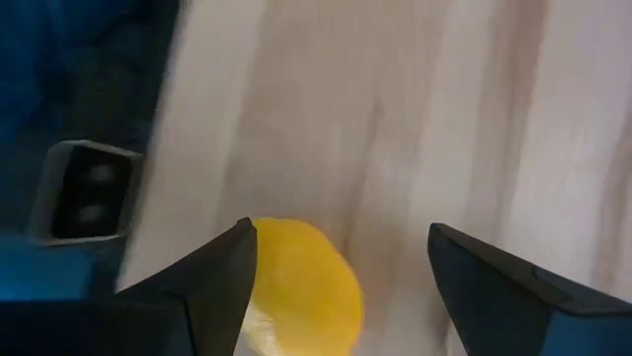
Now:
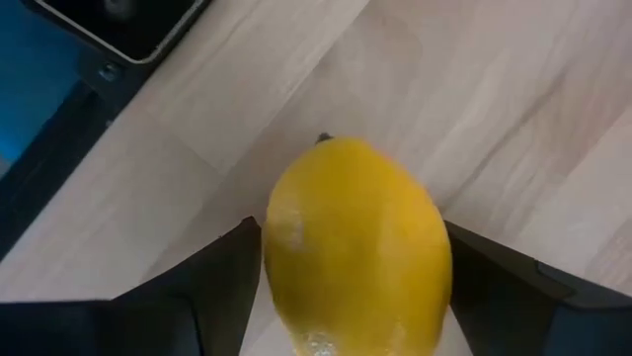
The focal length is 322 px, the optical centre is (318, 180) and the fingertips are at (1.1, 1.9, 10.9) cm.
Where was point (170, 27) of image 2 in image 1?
[121, 205]
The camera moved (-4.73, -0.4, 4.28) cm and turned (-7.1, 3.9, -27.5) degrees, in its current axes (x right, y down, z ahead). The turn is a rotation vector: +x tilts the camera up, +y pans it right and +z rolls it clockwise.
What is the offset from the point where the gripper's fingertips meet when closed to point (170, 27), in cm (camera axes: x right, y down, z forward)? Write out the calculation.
Match in image 1: (121, 205)
Lens distortion: small
Corrected for the turn = (121, 205) rotated by (7.1, -3.9, 27.5) degrees = (108, 62)
Disparity in x = 108 - 170 = -62 px
Pixels from centre = 108 - 318 = -210 px
Depth = (focal length × move right - pixels from centre × move ahead) / disparity = (322 × (-4.73) - (-210) × 4.28) / (-62) = (-1523.06 - (-898.8)) / (-62) = -624.26 / (-62) = 10.1 cm
Right of the camera = (x - centre x) × depth / focal length = (170 - 318) × 10.1 / 322 = -4.6 cm
Down from the camera = (y - centre y) × depth / focal length = (27 - 180) × 10.1 / 322 = -4.8 cm
Offset = (right, down, depth) - fingertips = (-4.6, -4.8, 10.1) - (1.1, 1.9, 10.9) = (-5.7, -6.7, -0.8) cm
Between the fingers? no
